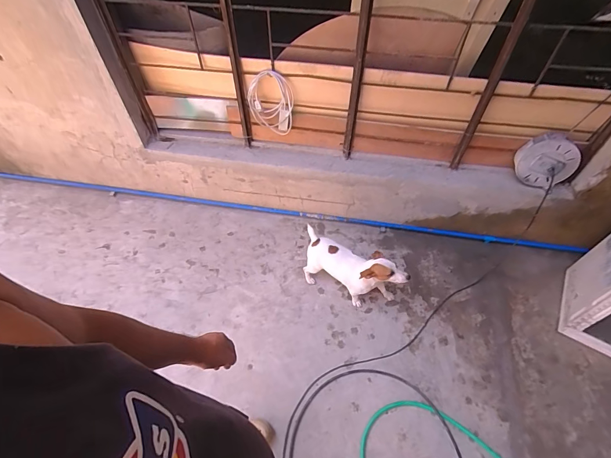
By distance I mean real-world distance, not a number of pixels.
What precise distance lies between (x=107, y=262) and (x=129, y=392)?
1773mm

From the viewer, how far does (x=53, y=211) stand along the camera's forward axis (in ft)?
6.42

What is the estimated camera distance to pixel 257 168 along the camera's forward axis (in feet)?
5.75

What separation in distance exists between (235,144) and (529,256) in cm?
165.4

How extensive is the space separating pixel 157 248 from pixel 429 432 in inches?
61.08

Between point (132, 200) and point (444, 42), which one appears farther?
point (132, 200)

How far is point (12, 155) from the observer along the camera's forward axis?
191.0 cm

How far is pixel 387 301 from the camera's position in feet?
5.44

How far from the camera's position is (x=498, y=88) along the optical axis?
51.53 inches

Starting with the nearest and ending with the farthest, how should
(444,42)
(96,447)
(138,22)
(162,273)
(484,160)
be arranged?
(96,447) → (444,42) → (138,22) → (484,160) → (162,273)

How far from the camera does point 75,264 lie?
176.0cm

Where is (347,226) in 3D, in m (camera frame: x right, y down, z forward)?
(0.243, -0.011, 1.927)

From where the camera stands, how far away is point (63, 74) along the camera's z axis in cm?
144.5

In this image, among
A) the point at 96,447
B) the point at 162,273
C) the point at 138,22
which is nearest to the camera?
the point at 96,447

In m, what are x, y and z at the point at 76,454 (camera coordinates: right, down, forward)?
(-0.131, 0.130, 0.193)

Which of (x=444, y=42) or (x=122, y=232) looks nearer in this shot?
(x=444, y=42)

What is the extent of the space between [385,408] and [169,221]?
1.50m

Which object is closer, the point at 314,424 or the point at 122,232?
the point at 314,424

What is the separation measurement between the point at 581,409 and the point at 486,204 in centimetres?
92.3

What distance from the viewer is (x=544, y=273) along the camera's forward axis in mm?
1717

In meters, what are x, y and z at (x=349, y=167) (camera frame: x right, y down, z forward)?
(0.226, -0.318, 1.750)

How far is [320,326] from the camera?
1.58 metres

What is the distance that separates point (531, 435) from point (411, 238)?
0.99m
